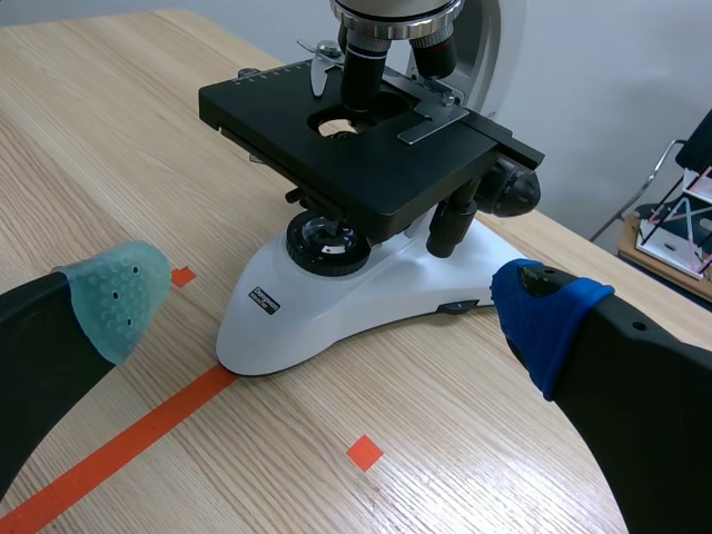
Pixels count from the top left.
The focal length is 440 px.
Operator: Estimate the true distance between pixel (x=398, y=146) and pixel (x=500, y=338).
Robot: 23.6 cm.
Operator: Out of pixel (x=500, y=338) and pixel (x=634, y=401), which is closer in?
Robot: Pixel (x=634, y=401).
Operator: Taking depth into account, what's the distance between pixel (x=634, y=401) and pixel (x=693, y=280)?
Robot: 114.9 cm.
